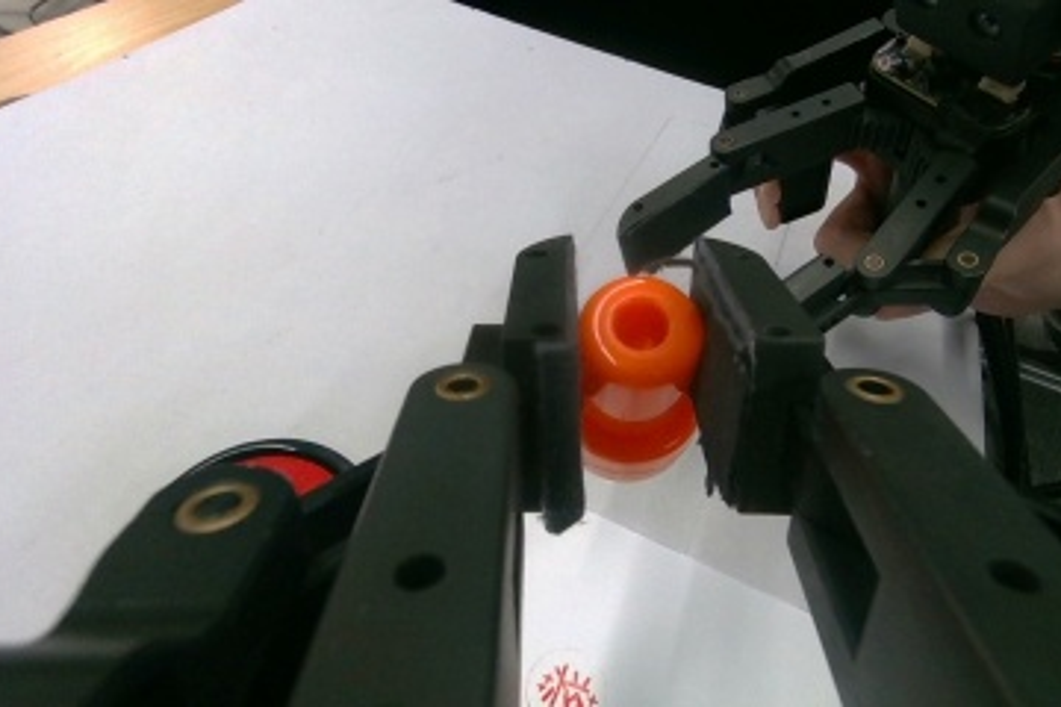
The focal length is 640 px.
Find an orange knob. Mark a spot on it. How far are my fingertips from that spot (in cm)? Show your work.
Where the fingertips would meet: pixel (617, 326), depth ≈ 10.8 cm
Orange knob: pixel (638, 316), depth ≈ 10.2 cm
Forward = object depth - fingertip depth = 10.2 - 10.8 = -0.6 cm
Right of the fingertips ≈ 0.3 cm
Down from the fingertips ≈ -0.1 cm
Distance = √(forward² + right² + down²) = √((-0.6)² + 0.3² + (-0.1)²) = 0.7 cm
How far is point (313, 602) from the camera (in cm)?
6.3
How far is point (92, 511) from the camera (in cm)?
19.8
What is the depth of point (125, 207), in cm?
28.2
